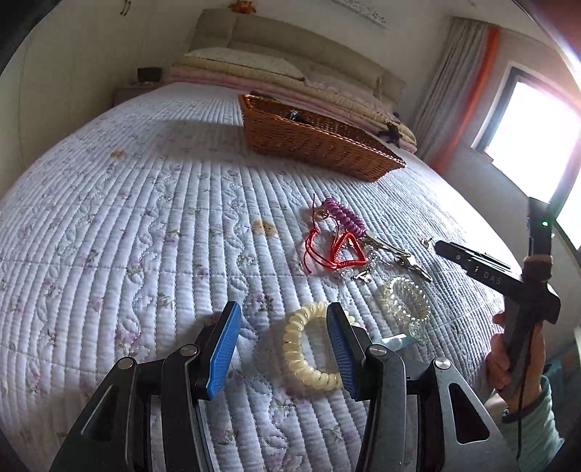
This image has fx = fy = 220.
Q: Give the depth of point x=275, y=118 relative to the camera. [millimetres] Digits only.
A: 236
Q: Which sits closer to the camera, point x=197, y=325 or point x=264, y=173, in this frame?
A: point x=197, y=325
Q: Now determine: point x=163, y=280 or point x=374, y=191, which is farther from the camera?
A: point x=374, y=191
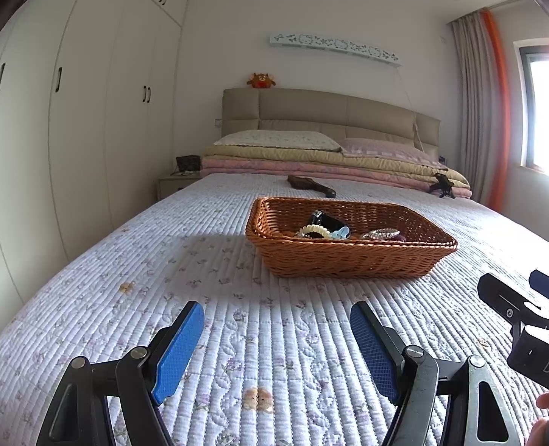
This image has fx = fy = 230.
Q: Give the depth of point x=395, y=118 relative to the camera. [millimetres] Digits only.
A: 1624
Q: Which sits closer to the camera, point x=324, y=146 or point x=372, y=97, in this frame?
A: point x=324, y=146
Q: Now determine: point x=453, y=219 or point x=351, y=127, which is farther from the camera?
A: point x=351, y=127
